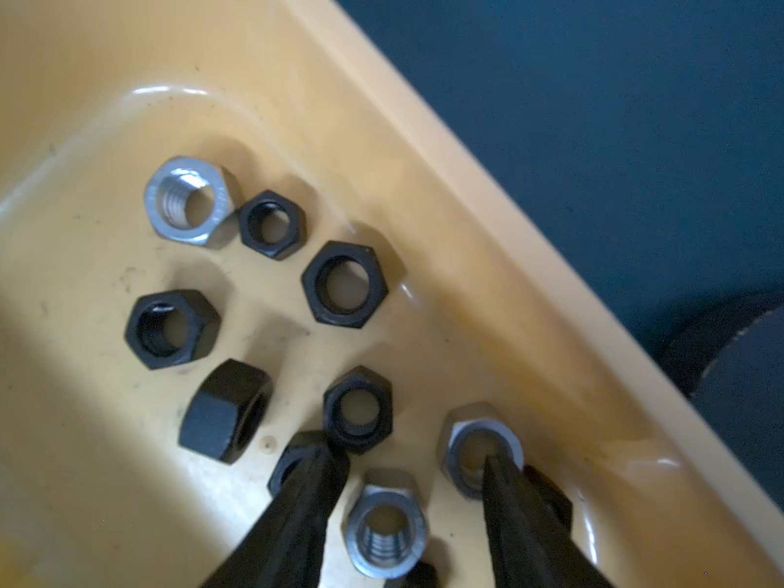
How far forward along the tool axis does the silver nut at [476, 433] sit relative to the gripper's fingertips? 0.9 cm
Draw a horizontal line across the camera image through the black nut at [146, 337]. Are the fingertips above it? No
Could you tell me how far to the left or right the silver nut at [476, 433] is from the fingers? Right by 2.4 cm
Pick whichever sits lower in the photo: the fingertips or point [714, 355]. The fingertips
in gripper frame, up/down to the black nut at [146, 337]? Up by 3.3 cm
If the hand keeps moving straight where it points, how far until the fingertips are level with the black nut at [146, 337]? 1.7 cm
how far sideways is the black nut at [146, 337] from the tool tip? Left by 7.4 cm
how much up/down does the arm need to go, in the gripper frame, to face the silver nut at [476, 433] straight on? Up by 0.6 cm
